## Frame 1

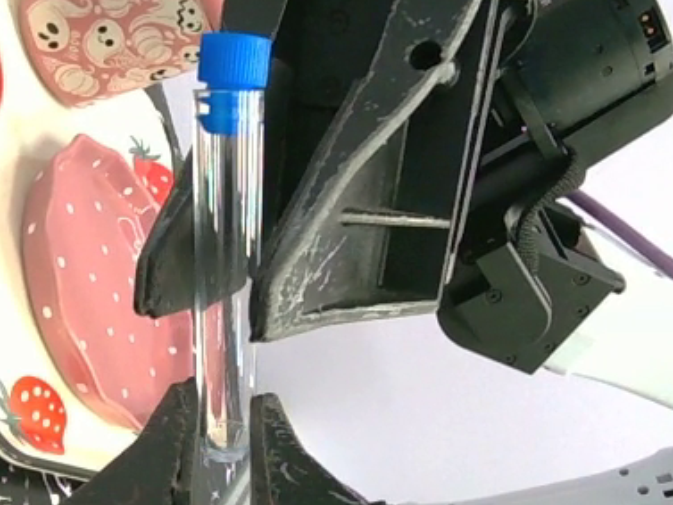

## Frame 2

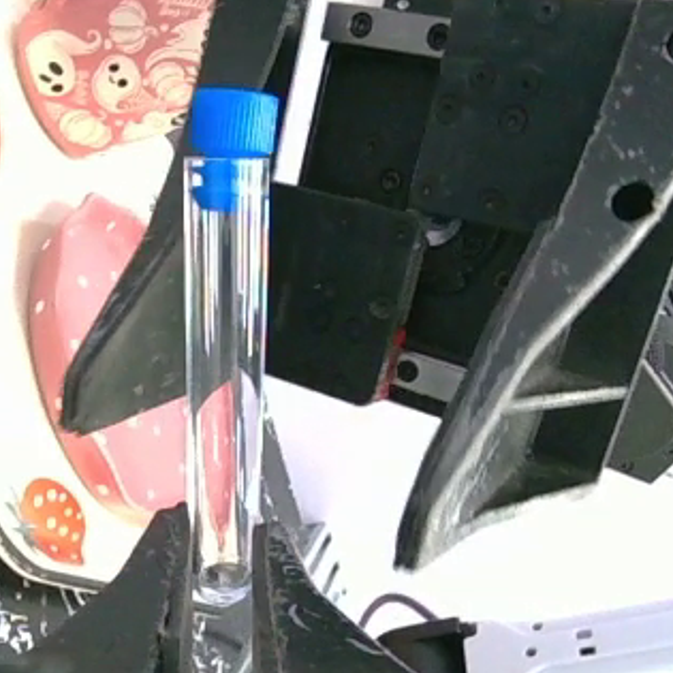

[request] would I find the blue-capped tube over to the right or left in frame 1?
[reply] Left
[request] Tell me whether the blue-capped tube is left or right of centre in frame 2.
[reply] Left
